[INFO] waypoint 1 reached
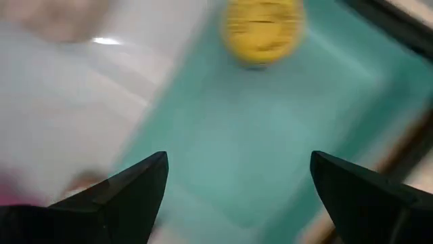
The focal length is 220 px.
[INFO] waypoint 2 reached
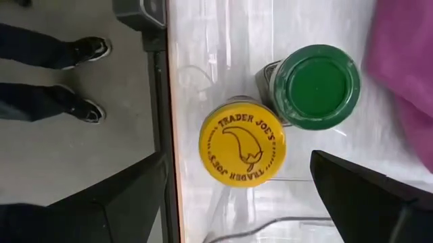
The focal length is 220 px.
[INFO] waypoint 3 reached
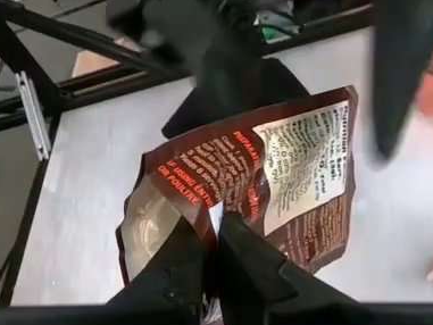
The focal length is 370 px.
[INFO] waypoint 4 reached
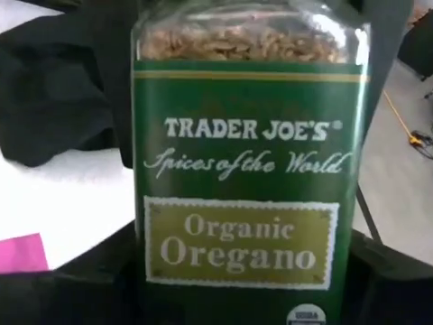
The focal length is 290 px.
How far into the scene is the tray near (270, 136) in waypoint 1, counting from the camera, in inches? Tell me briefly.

About 10.4 inches.

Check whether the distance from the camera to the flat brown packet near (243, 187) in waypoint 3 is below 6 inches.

yes

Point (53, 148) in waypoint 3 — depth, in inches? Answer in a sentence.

It's 24.7 inches away.

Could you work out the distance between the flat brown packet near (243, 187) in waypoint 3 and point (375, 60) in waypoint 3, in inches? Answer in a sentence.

That's roughly 2.2 inches.

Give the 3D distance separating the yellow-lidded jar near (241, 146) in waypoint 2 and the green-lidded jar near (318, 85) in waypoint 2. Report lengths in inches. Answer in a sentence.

It's about 2.0 inches.

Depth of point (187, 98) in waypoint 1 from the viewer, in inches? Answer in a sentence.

It's 10.7 inches away.

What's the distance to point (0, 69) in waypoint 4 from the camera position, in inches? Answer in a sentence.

That's 12.1 inches.

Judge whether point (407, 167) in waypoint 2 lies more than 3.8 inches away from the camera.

yes

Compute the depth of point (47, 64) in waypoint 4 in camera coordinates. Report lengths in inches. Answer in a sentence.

I'd estimate 12.7 inches.

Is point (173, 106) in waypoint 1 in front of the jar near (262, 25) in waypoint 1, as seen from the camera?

no

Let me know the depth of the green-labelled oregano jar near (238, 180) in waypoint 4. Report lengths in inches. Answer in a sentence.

I'd say 2.3 inches.

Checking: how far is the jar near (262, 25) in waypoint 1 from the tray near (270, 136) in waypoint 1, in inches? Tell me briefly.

Roughly 5.8 inches.

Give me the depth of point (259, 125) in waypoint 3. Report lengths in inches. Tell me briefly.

Looks like 4.8 inches.

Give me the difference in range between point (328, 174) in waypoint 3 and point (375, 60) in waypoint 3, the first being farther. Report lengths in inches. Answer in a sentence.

My estimate is 1.2 inches.

